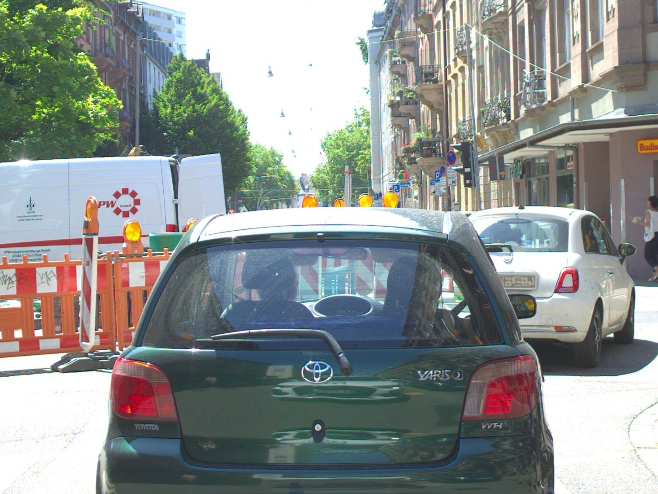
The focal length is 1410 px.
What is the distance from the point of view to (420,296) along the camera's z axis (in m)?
5.66

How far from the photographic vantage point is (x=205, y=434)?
4692 mm

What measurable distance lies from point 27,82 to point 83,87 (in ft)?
16.2

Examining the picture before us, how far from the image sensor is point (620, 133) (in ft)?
96.6

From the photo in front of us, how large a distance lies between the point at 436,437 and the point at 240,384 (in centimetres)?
66

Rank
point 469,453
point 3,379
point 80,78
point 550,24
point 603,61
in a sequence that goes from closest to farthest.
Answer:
point 469,453, point 3,379, point 603,61, point 80,78, point 550,24

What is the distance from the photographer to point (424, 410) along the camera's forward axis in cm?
459

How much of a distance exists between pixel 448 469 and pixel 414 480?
114mm

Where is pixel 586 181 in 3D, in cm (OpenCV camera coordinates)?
(610, -155, 3346)

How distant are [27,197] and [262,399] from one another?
21.3 meters

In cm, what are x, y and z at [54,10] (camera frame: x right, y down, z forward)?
(-690, -591, 3537)

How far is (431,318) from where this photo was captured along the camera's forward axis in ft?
18.7

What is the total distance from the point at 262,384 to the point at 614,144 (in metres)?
29.1

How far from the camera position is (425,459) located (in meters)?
4.56

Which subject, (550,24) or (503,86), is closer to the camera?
(550,24)

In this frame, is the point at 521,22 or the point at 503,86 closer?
the point at 521,22

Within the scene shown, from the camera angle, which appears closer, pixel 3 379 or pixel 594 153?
pixel 3 379

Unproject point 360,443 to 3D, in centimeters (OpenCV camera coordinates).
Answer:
(10, 63, 457)

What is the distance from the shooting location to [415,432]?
4527 mm

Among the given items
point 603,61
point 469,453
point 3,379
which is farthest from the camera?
point 603,61

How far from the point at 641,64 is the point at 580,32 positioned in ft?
26.4

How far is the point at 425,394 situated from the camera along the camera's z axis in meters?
4.59

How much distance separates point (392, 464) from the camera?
4.60 m
